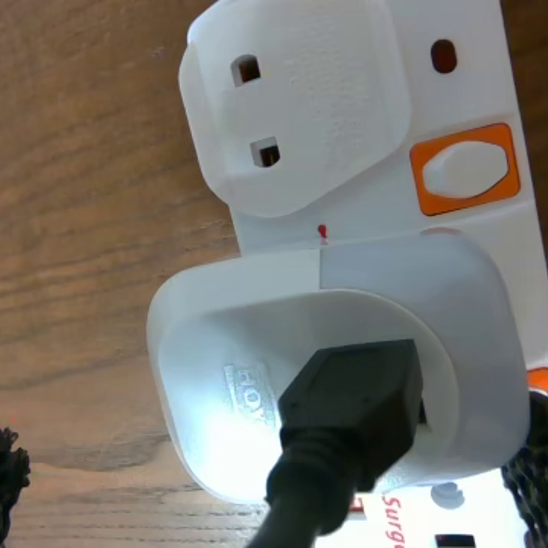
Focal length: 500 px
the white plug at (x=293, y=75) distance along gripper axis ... 42 millimetres
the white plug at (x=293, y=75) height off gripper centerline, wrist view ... up: 66 millimetres
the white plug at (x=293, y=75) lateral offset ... right: 11 millimetres
